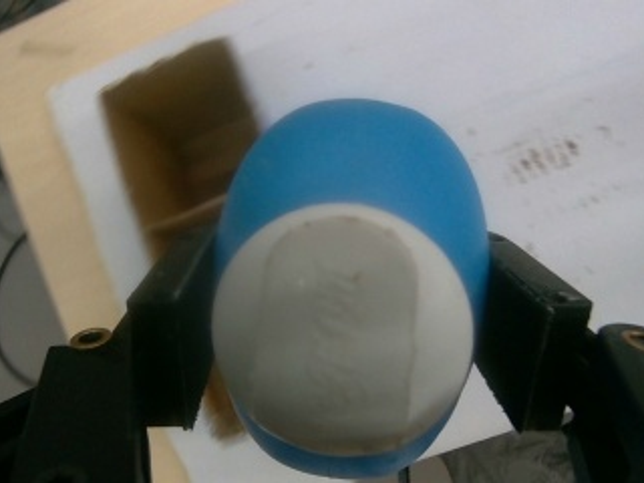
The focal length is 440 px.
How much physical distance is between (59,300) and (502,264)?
508 mm

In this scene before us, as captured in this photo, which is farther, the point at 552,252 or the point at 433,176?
the point at 552,252

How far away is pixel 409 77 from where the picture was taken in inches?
17.18

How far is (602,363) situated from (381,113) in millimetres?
57

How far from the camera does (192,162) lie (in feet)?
1.417

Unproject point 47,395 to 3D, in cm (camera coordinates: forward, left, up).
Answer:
(5.6, 3.7, -2.1)

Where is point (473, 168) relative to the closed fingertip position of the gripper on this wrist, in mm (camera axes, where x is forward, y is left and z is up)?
(321, -145, 79)

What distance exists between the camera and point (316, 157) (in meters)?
0.079

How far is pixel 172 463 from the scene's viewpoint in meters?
0.453

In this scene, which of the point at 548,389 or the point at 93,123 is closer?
the point at 548,389

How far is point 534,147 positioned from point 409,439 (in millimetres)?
426

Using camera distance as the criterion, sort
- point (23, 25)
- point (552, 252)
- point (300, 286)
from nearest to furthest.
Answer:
point (300, 286) < point (552, 252) < point (23, 25)

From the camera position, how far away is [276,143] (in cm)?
8.6

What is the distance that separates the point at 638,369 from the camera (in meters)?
0.064

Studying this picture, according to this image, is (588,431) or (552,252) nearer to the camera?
(588,431)

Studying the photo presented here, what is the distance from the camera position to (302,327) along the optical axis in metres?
0.067

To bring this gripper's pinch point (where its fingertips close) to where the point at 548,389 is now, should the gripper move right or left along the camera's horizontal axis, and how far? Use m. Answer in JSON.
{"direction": "right", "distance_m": 0.036}

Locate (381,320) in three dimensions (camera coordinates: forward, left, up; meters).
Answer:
(0.067, -0.009, -0.012)

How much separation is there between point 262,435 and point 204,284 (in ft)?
0.099

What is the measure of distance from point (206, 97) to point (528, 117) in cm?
30.4

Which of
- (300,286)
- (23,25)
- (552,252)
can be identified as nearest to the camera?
(300,286)

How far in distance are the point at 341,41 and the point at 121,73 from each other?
9.19 inches

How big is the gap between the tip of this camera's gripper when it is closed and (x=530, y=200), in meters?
0.378

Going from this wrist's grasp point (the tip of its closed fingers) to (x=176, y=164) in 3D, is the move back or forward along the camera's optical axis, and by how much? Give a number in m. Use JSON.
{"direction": "forward", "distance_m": 0.289}

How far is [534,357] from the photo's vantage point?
76 mm

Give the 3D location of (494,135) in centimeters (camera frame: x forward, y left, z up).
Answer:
(43.3, -16.6, 10.2)

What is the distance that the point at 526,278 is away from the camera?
0.264 ft
